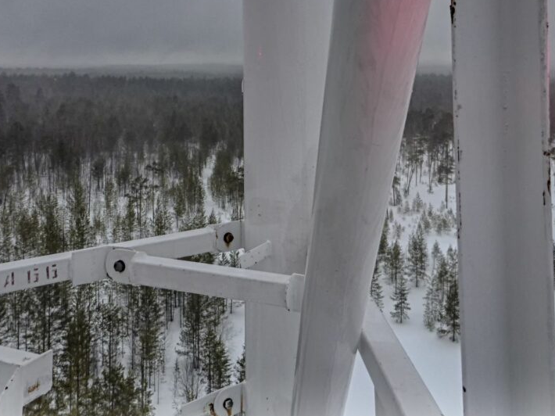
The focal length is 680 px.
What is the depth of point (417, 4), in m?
0.836
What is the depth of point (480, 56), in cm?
77.0
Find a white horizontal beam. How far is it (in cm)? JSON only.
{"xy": [205, 279], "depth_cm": 138.1}
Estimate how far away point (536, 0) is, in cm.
75.1
